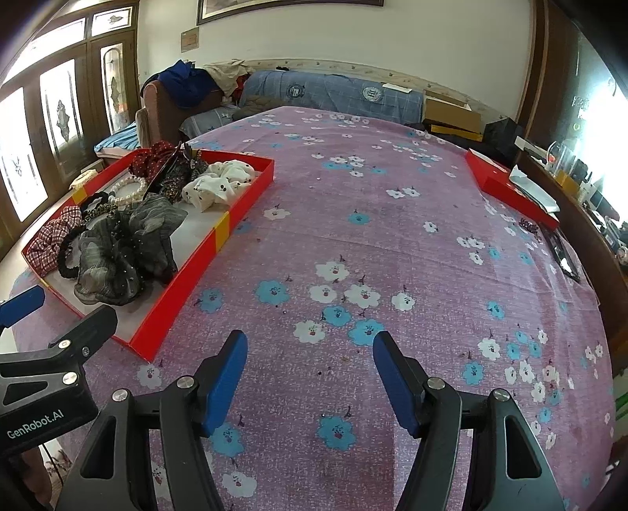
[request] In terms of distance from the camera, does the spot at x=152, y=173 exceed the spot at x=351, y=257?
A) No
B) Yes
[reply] B) Yes
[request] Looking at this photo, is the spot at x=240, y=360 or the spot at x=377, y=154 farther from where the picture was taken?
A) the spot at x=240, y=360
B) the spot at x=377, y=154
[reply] B) the spot at x=377, y=154
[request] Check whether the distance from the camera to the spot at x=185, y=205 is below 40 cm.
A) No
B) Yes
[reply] B) Yes
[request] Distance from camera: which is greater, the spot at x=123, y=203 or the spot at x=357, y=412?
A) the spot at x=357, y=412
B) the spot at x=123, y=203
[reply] B) the spot at x=123, y=203
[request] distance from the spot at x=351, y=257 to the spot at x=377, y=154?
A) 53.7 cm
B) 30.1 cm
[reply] B) 30.1 cm
